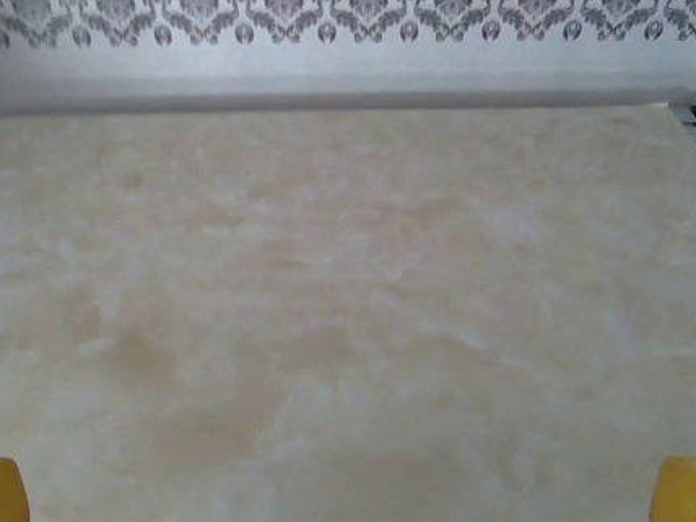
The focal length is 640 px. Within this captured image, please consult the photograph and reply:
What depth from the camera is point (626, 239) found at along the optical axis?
362 mm

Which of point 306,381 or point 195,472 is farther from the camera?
point 306,381

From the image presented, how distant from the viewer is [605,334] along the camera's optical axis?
31.0cm

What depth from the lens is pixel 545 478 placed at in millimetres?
255

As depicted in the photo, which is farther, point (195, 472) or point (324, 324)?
point (324, 324)

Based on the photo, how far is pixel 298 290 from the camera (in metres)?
0.33

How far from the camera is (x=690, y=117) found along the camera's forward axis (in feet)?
1.62

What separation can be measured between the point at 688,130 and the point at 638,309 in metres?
0.20

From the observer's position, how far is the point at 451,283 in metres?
0.34

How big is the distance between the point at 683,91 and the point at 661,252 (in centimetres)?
21.7

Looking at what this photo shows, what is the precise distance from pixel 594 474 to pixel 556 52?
1.093 feet

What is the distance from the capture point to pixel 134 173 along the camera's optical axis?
1.326 ft

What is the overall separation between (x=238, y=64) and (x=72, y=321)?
244mm

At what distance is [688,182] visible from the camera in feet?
1.32

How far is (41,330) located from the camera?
0.31 m

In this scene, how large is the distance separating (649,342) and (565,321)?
0.130 ft

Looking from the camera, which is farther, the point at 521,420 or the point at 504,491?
the point at 521,420

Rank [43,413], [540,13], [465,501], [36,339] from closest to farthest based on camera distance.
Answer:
[465,501], [43,413], [36,339], [540,13]

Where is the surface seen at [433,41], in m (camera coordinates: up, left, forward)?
(0.162, -0.063, 0.469)

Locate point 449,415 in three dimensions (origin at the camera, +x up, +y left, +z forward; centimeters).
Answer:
(-6.6, -4.3, 27.6)

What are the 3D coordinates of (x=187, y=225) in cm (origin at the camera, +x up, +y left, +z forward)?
(2.1, 9.2, 36.7)

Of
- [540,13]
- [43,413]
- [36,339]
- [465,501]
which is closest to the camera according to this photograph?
[465,501]

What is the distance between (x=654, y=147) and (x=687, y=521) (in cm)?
39.7
